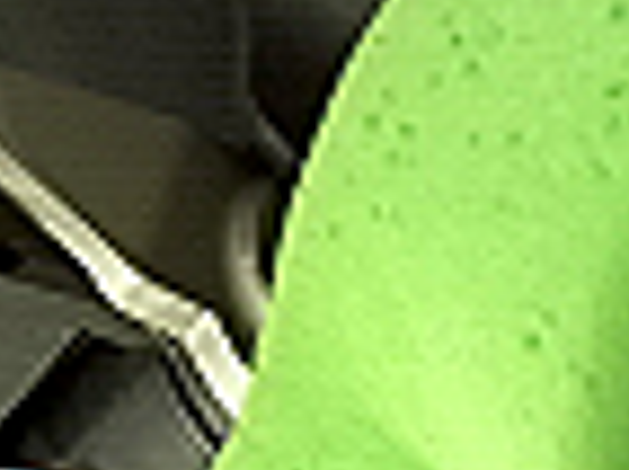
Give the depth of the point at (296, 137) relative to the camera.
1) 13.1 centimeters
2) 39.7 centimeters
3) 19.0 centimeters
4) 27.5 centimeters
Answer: 4) 27.5 centimeters
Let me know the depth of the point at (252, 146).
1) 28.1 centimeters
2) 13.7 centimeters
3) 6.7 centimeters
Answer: 1) 28.1 centimeters
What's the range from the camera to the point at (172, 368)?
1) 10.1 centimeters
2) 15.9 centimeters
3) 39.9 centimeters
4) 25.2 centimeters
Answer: 4) 25.2 centimeters
